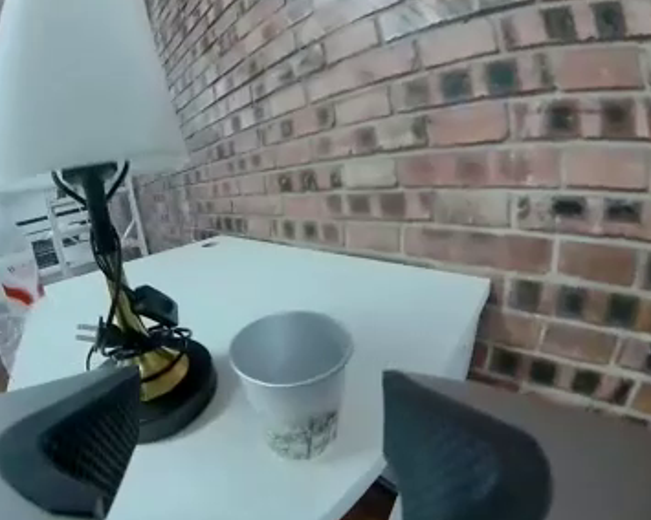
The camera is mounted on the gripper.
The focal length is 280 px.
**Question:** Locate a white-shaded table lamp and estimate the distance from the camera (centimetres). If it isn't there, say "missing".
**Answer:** (77, 74), 9.4 cm

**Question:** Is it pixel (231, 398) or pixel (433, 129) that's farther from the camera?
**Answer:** Pixel (433, 129).

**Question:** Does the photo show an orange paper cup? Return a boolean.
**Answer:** False

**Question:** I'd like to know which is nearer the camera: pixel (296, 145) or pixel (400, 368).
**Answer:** Pixel (400, 368).

